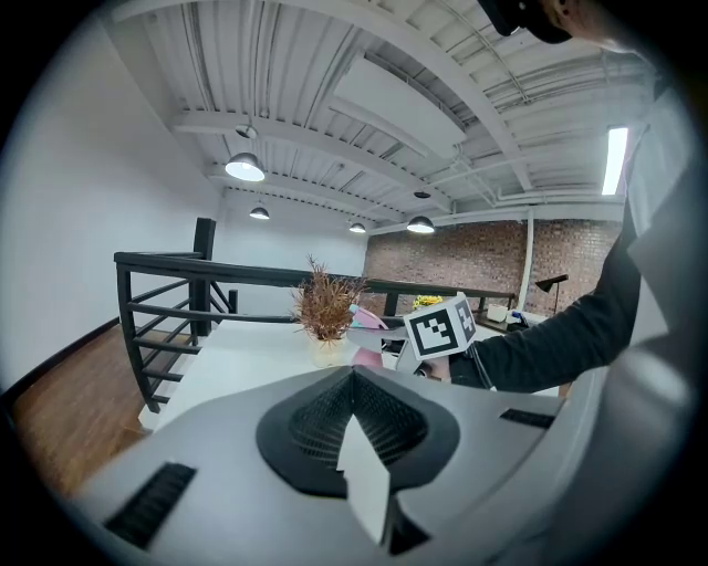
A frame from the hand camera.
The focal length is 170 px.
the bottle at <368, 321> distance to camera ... 361 mm.
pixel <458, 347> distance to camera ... 185 mm.
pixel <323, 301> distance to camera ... 446 mm.
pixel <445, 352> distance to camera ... 193 mm.
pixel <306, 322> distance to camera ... 447 mm.
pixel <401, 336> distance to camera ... 241 mm.
